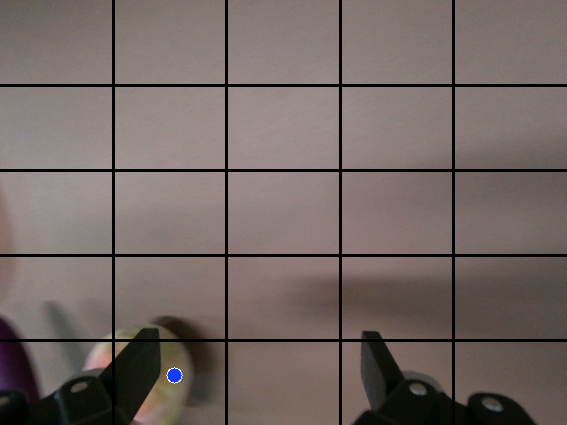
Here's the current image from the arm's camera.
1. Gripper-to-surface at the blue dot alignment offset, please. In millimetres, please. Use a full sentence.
Depth aside, aligning with the surface at the blue dot needs a move of 65 millimeters left and 59 millimeters down.
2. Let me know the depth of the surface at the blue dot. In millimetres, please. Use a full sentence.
Seen from the camera, the surface at the blue dot lies at a depth of 234 millimeters.
